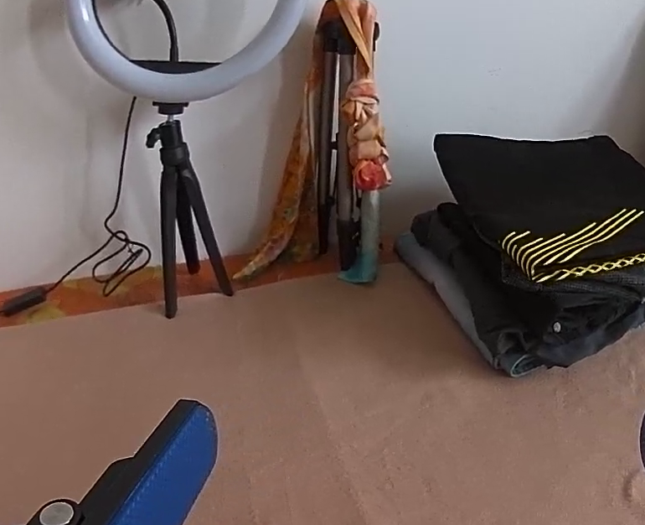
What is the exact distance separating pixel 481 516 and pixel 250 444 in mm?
188

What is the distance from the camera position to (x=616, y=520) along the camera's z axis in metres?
0.302

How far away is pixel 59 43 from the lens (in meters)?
0.507

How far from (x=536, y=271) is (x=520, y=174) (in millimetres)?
159

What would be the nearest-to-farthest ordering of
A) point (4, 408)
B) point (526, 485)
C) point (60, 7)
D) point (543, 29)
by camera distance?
point (526, 485), point (4, 408), point (60, 7), point (543, 29)

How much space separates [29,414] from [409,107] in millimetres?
566

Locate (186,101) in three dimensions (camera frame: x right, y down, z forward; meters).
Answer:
(-0.141, -0.158, 0.489)

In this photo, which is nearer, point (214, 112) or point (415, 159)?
point (214, 112)

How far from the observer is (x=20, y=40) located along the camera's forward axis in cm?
49.2

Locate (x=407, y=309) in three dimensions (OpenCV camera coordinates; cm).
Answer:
(9.3, 5.1, 56.2)

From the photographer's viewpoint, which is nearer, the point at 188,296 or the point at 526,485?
the point at 526,485

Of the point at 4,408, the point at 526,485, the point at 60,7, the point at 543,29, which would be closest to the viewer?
the point at 526,485

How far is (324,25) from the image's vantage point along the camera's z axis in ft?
1.756

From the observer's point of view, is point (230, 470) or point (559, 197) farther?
point (559, 197)

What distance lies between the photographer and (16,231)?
59.5 cm

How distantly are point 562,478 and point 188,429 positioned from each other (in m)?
0.349

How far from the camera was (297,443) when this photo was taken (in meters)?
0.401

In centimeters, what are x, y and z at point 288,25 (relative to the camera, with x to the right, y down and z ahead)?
(-4.1, -22.9, 46.9)

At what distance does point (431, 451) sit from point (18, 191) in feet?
1.850

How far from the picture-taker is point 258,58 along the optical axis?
48.0 centimetres

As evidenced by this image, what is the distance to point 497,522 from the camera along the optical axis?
32.1cm

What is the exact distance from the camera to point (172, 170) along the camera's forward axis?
1.715 feet

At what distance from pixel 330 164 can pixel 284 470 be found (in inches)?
14.50
